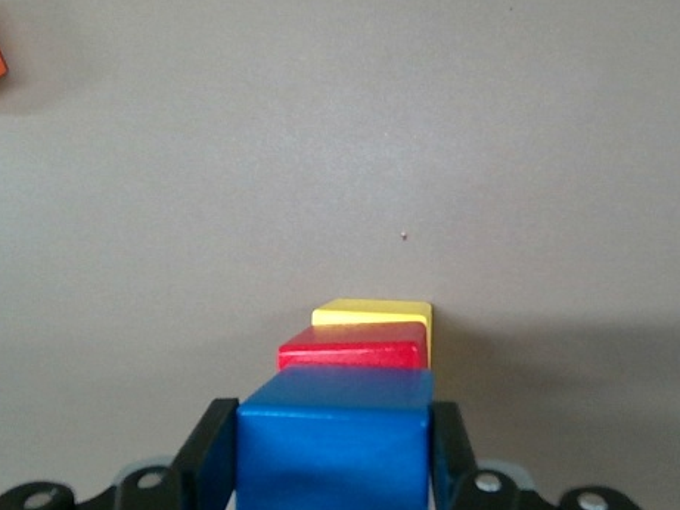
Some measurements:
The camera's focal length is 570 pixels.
Question: Which of the spot at 8,224 or the yellow cube is the shorter distance from the camera?
Answer: The yellow cube.

Question: i need the depth for the spot at 80,358
A rough figure will do.
Answer: 333 mm.

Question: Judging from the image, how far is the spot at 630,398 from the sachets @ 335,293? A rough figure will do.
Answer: No sachets in view, so I can't say.

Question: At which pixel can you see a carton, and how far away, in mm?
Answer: I don't see the carton anywhere in the frame.

Question: Where in the image do you see the blue block, and how far from the camera (in mm)?
Answer: 335,475, 139 mm

